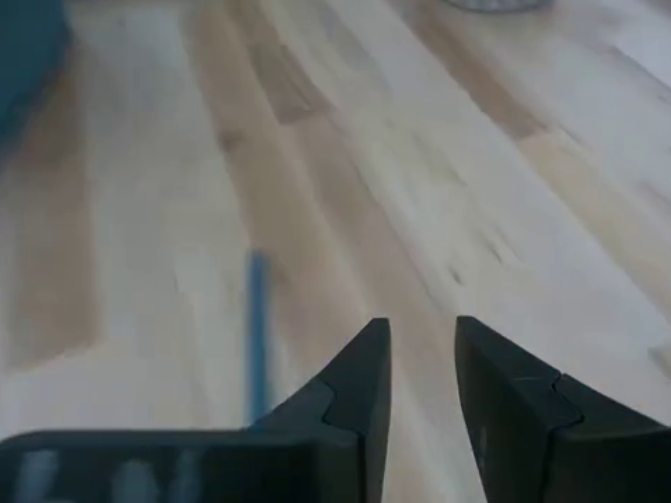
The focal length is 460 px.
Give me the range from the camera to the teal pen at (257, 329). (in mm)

245

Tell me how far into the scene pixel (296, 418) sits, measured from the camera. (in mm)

61

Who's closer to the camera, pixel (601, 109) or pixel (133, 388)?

pixel (133, 388)

